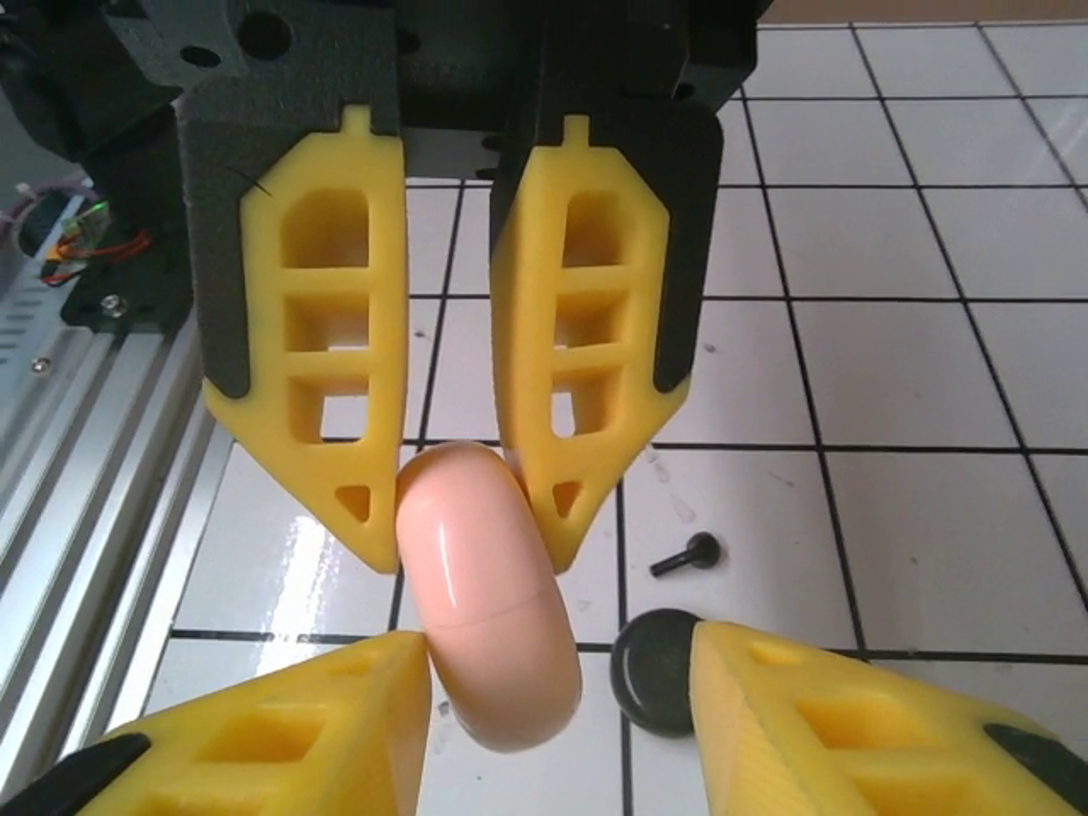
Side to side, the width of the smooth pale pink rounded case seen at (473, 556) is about two centimetres.
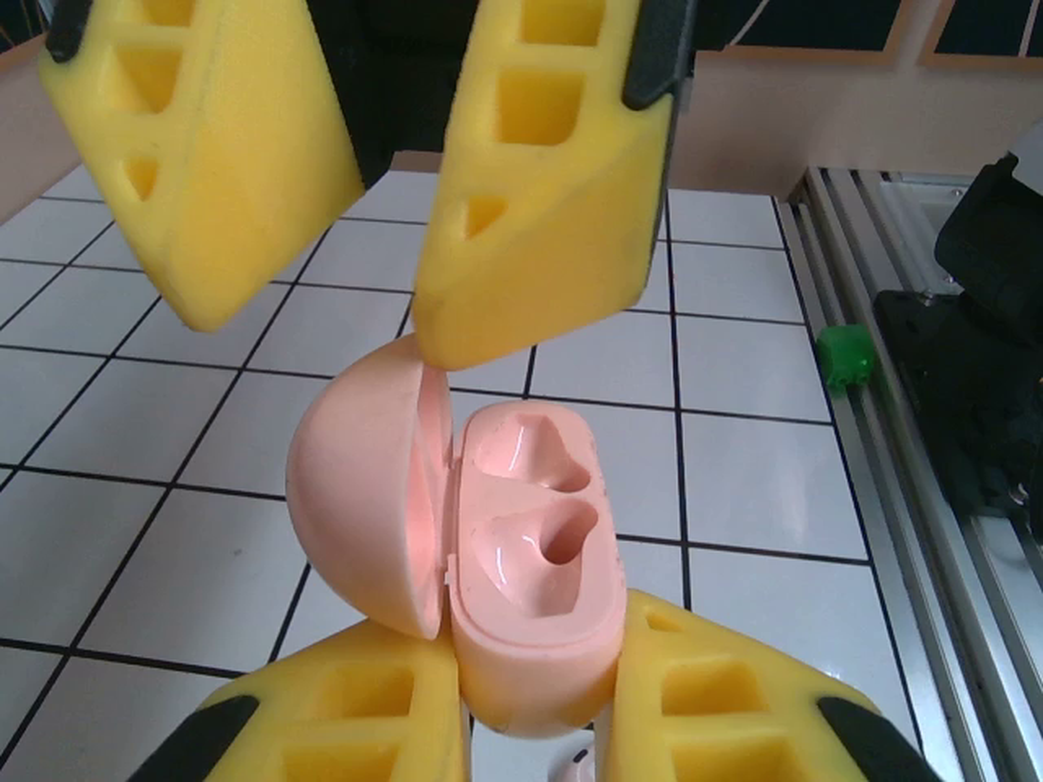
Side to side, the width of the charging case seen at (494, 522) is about four centimetres.
